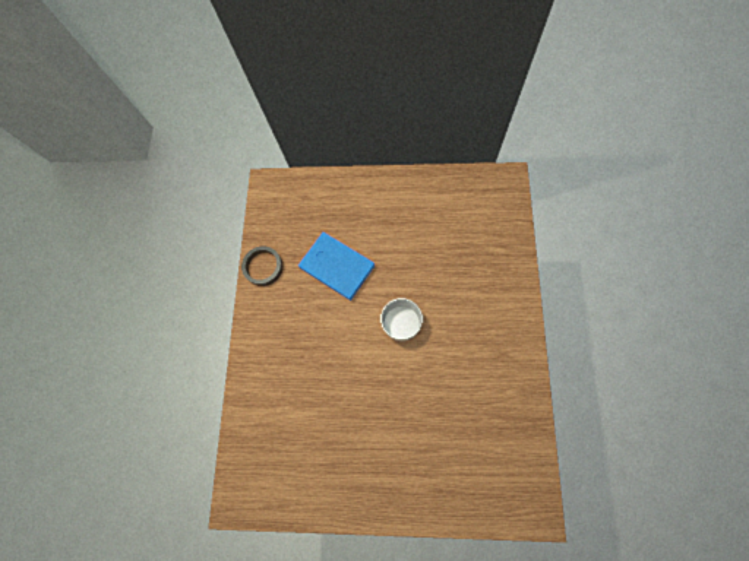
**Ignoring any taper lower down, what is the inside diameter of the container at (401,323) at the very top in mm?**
86

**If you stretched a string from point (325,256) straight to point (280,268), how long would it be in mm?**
111

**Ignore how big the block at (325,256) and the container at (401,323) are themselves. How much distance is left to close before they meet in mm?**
85

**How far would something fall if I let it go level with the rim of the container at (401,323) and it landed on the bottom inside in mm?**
55

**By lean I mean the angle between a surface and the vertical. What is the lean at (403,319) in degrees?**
90

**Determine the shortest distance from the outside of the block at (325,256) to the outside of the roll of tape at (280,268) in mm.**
42

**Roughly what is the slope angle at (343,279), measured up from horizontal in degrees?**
0

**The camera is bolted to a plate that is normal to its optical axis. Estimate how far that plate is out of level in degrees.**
18

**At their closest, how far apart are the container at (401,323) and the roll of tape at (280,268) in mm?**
269

